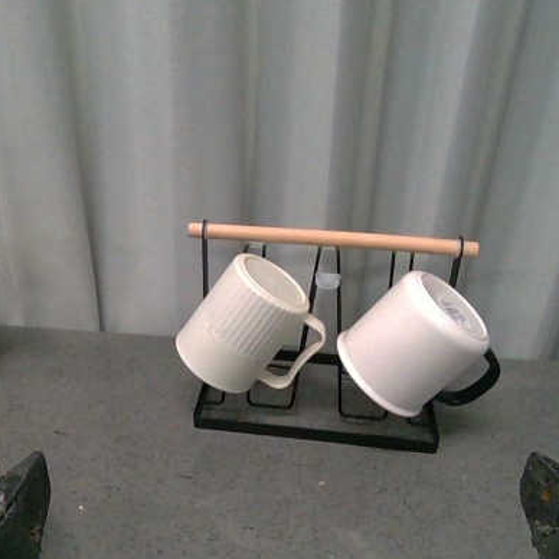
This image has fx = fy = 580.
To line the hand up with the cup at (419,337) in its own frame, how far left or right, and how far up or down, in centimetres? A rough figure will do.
14 right; 15 down
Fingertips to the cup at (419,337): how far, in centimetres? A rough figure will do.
36
